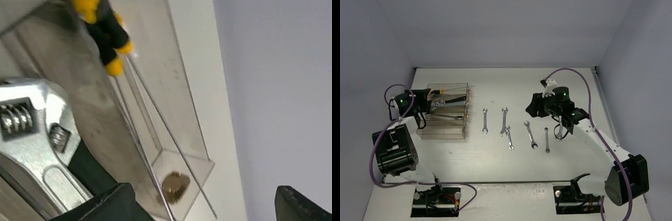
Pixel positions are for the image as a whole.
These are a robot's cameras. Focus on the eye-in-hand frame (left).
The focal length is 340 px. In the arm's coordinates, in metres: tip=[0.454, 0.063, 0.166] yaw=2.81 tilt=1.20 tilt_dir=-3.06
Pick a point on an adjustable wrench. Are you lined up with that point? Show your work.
Adjustable wrench: at (24, 124)
Spot straight below the gripper: (11, 141)
Error right in the picture ≈ 0.010 m
Error up in the picture ≈ 0.007 m
Picture right, in the arm's axes = (cos(yaw), sin(yaw)) = (cos(2.81), sin(2.81)) = (-0.946, 0.326)
Picture up, in the arm's axes = (-sin(yaw), cos(yaw)) = (-0.326, -0.946)
Move = error right × picture right + error up × picture up = 0.010 × (-0.946, 0.326) + 0.007 × (-0.326, -0.946) = (-0.012, -0.003) m
New position = tip + move = (0.454, 0.063) + (-0.012, -0.003) = (0.442, 0.060) m
Distance to move = √((-0.012)² + (-0.003)²) = 0.012 m
Lined up (within 0.02 m)? 0.012 < 0.02, so yes
